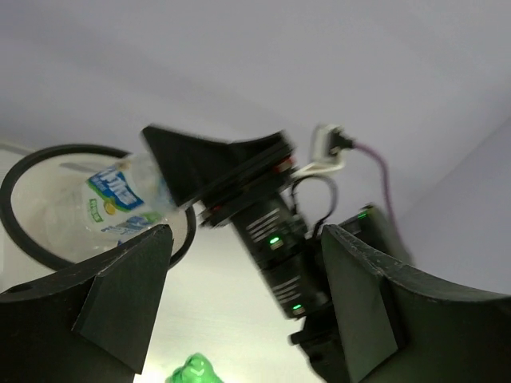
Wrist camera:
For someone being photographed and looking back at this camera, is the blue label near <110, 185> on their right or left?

Right.

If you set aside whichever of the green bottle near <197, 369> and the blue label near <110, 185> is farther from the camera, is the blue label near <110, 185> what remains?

Yes.

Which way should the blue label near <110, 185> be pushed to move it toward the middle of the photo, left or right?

Right.

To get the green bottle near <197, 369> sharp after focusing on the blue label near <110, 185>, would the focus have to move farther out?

Yes.

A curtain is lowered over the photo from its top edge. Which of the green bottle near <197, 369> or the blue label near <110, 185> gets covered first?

The blue label.

